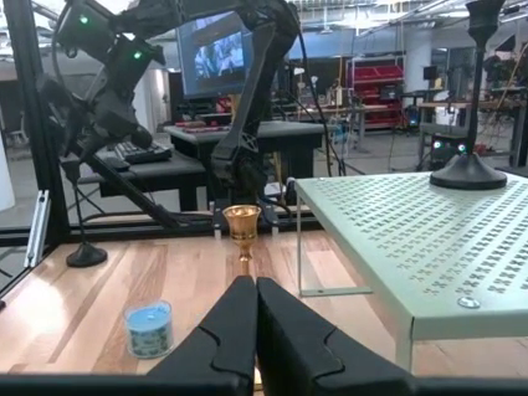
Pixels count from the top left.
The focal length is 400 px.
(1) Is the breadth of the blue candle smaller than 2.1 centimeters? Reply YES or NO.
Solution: NO
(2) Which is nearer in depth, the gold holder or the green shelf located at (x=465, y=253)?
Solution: green shelf
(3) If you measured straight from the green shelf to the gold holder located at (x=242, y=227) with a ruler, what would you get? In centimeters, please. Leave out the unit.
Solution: 15.8
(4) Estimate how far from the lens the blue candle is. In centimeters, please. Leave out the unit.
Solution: 40.1
